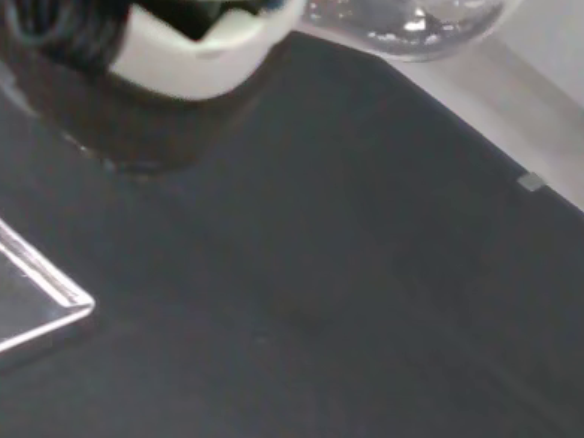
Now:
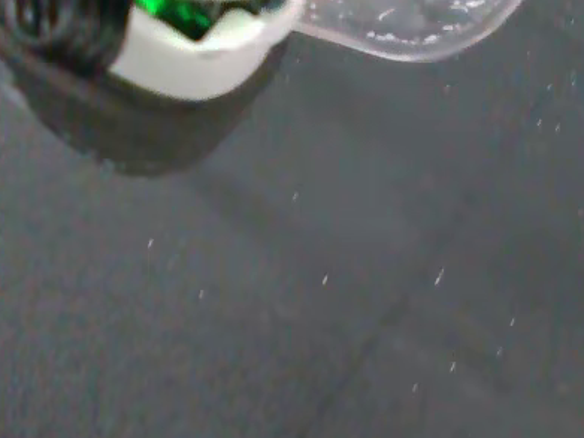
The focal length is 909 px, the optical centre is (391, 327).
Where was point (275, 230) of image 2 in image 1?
out of view
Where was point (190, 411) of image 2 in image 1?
out of view
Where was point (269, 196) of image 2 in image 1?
out of view
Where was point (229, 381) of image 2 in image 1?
out of view
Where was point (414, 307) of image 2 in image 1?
out of view
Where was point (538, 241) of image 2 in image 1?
out of view
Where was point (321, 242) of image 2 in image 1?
out of view
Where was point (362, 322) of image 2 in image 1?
out of view
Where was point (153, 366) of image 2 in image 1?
out of view
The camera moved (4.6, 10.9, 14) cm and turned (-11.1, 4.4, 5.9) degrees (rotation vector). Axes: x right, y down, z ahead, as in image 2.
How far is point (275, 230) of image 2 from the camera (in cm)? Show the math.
Same point in image 1: out of view, so can't triangulate
Depth by eye ≈ 21.6 cm
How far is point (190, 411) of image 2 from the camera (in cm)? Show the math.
Same point in image 1: out of view, so can't triangulate
Depth by eye ≈ 16.9 cm
